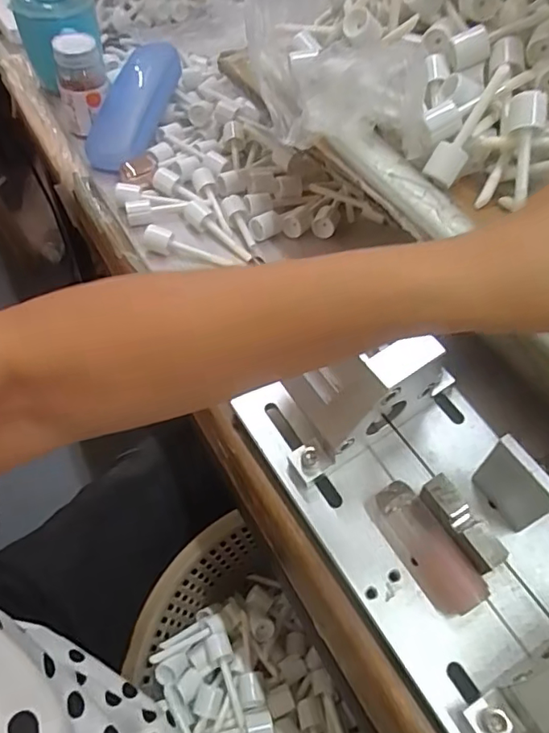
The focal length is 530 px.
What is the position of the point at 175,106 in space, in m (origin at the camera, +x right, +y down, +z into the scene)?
(-0.105, -0.274, 0.562)

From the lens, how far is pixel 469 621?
0.268m

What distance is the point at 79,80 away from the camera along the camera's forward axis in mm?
506

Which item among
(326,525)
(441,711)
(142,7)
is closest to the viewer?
(441,711)

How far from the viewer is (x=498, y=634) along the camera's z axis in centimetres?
26.4

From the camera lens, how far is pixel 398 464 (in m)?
0.312

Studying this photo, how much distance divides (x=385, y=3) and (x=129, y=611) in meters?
0.516

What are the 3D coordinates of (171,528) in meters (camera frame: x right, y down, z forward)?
(-0.091, 0.143, 0.470)

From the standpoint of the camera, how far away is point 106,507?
0.465 meters

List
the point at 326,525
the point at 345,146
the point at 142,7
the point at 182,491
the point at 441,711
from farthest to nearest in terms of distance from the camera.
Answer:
the point at 142,7
the point at 182,491
the point at 345,146
the point at 326,525
the point at 441,711

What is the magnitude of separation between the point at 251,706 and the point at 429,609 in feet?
0.796

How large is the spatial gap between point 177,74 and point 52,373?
1.513 feet

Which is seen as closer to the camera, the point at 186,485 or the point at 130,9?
the point at 186,485

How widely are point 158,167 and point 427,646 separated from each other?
0.430 meters

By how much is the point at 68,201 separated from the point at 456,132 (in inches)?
13.94

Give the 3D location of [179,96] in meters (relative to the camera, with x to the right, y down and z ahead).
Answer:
(-0.100, -0.285, 0.562)

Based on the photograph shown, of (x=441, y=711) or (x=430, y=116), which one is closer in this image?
(x=441, y=711)

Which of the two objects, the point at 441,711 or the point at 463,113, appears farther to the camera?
the point at 463,113

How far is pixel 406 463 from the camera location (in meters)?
0.312

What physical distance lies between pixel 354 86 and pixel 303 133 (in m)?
0.044

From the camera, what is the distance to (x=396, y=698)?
0.263 metres

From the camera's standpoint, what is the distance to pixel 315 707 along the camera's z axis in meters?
0.433

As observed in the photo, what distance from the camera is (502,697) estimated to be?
24.3cm
